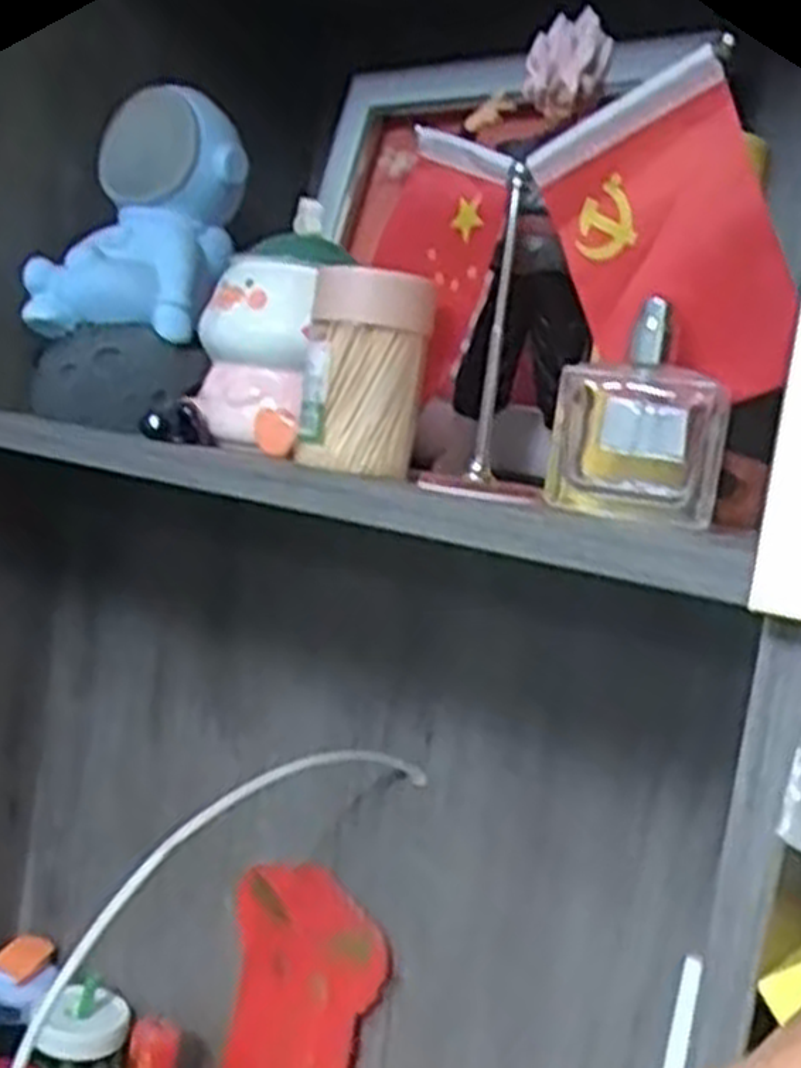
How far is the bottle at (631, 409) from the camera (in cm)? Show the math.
Endpoints: (659, 296), (624, 519)
Real size ≈ 8.1 cm
Size in the image = sqrt((659 - 624)^2 + (519 - 296)^2) = 226 px
Focal length ≈ 1130 px
Depth = focal length * real size / size in the image = 1130 * 8.1 / 226 = 40.5 cm
